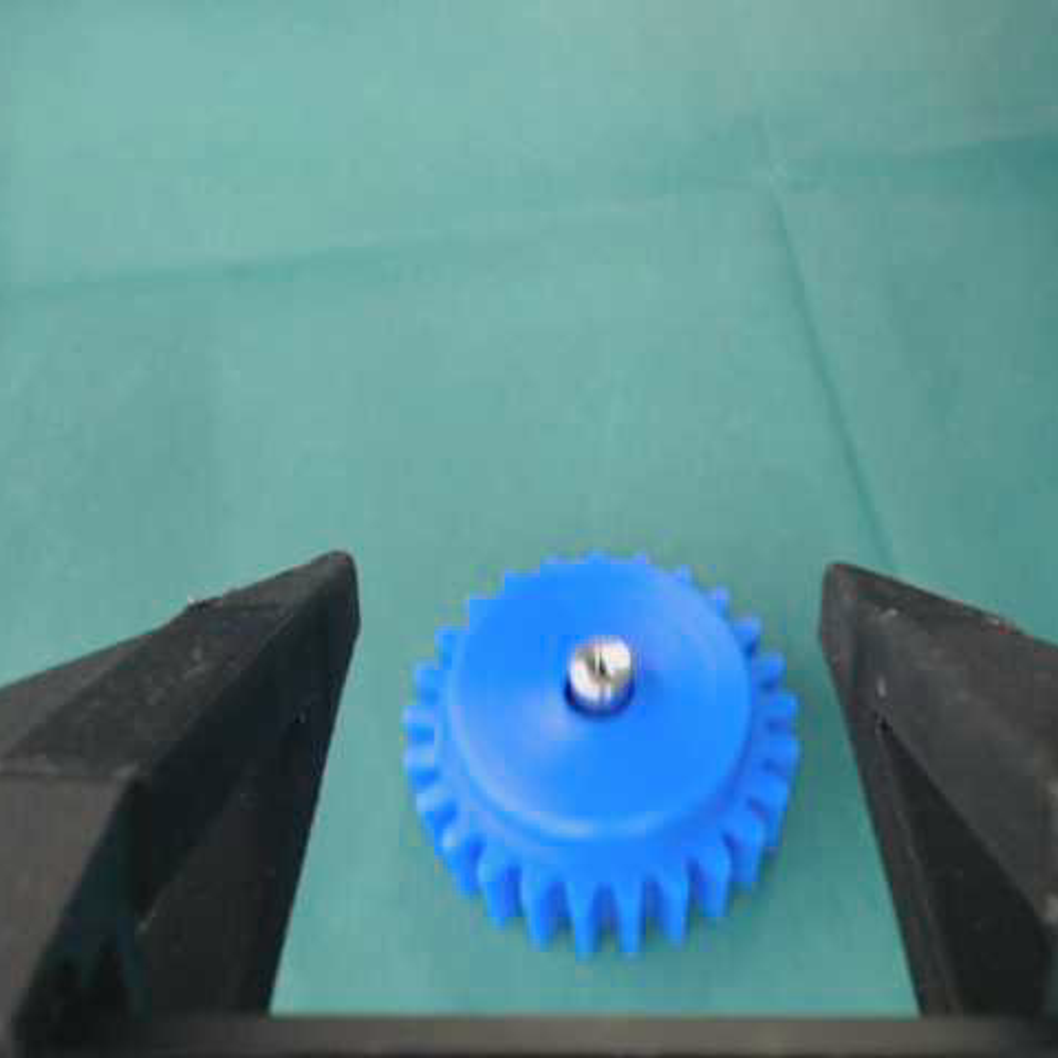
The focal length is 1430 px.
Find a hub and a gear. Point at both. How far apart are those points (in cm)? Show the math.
Hub: at (600, 668), depth ≈ 26.9 cm
Gear: at (600, 772), depth ≈ 26.4 cm
Difference across the image ≈ 1.9 cm
Depth difference = 26.9 − 26.4 = 0.5 cm
Total distance = √(difference across the image² + depth difference²) = √(1.9² + 0.5²) = 2.0 cm
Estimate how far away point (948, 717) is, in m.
0.124
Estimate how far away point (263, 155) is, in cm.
40.9
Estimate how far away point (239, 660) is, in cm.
11.6
